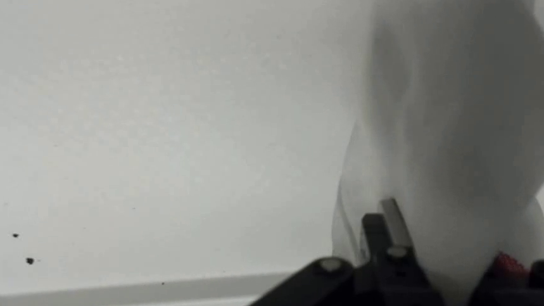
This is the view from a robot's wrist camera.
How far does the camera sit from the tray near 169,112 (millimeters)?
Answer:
378
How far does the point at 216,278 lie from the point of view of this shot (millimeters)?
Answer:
459
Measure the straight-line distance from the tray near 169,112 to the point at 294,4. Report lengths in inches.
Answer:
5.1
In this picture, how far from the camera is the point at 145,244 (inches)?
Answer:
17.5
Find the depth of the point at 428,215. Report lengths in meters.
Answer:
0.131
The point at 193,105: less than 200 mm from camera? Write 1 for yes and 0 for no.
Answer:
0
